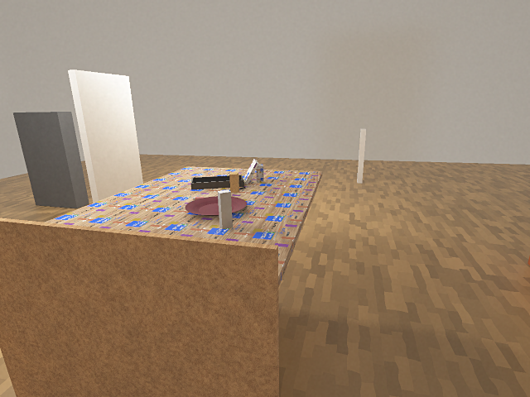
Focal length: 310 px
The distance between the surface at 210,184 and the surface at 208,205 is 29.8 centimeters.
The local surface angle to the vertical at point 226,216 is 1°.
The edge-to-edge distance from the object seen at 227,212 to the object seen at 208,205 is 6.0 centimeters.
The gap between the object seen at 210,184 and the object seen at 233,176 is 6.2 centimeters.
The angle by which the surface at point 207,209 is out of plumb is 88°.
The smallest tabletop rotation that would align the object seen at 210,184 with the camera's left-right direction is 9°.
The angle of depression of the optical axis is 17°.
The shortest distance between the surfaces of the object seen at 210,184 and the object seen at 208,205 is 22.1 centimeters.
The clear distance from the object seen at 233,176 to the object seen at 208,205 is 12.9 centimeters.
